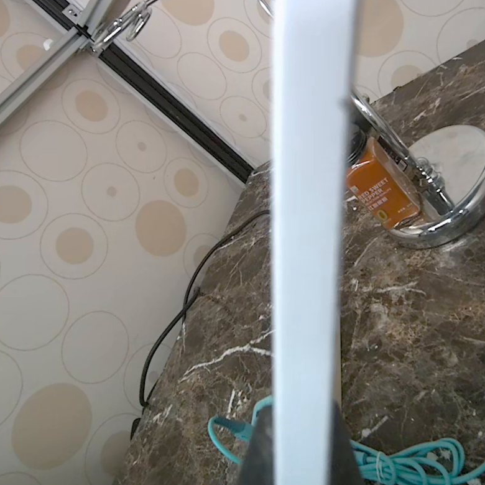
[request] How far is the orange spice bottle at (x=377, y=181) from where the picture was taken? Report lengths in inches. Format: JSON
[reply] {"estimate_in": 15.8}
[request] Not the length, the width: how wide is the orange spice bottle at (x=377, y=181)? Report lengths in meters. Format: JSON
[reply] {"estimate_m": 0.047}
